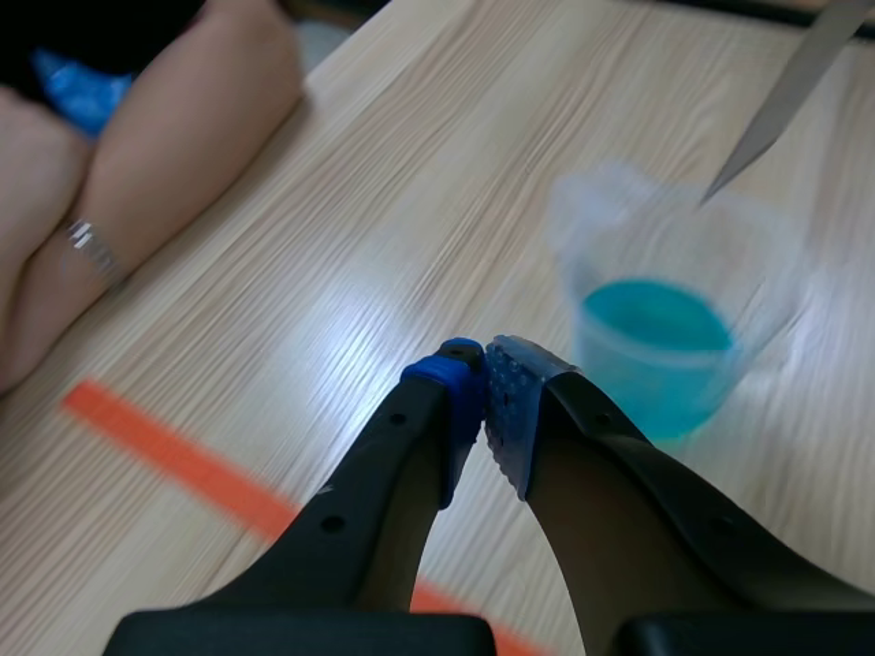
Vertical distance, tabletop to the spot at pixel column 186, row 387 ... 0.0 inches
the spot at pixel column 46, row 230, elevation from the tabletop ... 2.3 inches
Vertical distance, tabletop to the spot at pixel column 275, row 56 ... 2.0 inches
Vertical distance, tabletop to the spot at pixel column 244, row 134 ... 1.1 inches
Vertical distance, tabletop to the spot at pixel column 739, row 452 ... 0.0 inches
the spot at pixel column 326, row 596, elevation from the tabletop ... 7.8 inches
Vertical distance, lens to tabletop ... 10.1 inches
